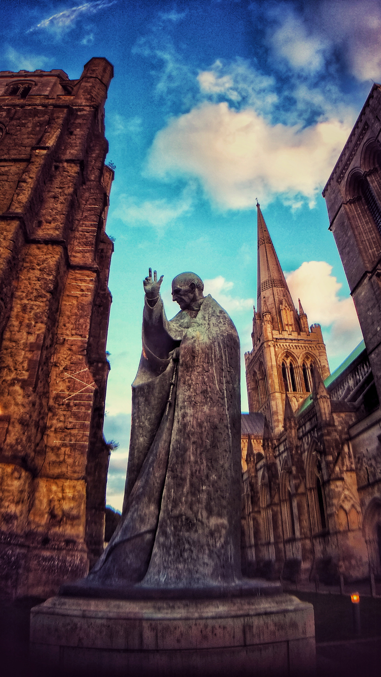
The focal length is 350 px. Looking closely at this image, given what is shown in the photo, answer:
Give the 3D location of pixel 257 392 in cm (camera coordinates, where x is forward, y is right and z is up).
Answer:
(4588, 874, -705)

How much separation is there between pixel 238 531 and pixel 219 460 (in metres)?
0.50

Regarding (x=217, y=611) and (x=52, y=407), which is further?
(x=52, y=407)

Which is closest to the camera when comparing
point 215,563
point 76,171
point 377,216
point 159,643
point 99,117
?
point 159,643

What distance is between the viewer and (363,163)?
20.1m

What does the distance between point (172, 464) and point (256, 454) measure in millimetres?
32094

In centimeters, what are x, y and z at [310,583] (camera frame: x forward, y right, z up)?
(1595, 549, -1116)

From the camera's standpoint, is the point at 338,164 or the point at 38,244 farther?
the point at 338,164

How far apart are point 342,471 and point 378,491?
1.78 m

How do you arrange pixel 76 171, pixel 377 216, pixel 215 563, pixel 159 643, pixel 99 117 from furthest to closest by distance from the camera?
pixel 377 216
pixel 99 117
pixel 76 171
pixel 215 563
pixel 159 643

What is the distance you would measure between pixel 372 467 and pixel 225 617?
51.8 feet

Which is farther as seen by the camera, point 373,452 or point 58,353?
point 373,452

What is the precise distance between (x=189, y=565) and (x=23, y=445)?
5806 mm

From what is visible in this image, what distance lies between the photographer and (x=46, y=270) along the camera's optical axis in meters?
8.84

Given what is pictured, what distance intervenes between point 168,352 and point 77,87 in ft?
52.8

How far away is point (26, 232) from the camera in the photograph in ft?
29.5

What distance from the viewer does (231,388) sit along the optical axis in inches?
106

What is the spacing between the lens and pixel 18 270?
8.75 meters

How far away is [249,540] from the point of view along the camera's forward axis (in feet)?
95.2

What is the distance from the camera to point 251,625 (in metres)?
1.72

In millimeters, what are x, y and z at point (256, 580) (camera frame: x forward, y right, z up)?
(2287, 429, -1585)

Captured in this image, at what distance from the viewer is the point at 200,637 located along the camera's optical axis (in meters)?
1.65

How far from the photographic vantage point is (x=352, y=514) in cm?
1529
